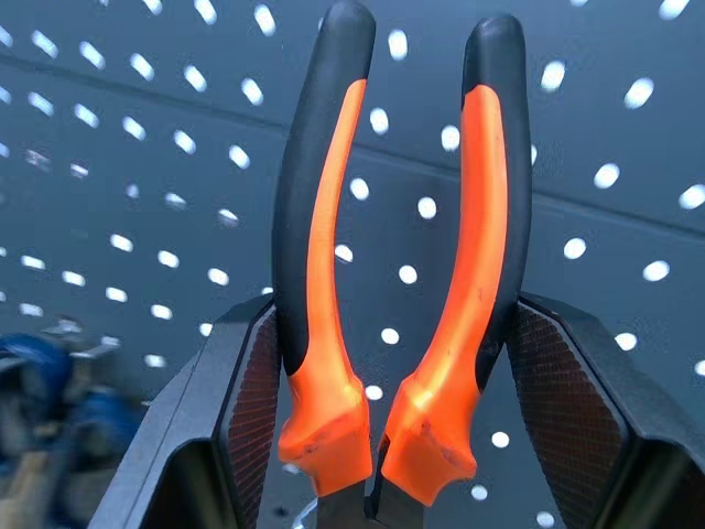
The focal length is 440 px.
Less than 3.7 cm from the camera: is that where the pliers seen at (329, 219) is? No
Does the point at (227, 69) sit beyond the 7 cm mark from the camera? Yes
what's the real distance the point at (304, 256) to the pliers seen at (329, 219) The pliers seen at (329, 219) lies at a distance from the point at (304, 256) of about 0.8 cm.
